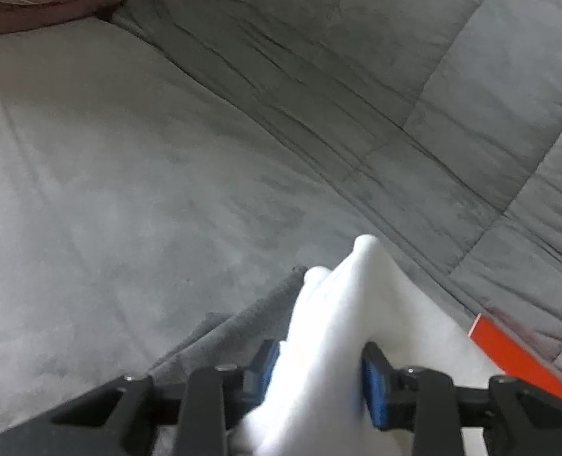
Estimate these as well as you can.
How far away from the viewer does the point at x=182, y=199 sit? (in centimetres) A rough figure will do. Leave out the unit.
34

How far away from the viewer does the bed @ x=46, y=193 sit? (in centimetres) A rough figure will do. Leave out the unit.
30

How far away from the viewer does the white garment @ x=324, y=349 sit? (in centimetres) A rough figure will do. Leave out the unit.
12

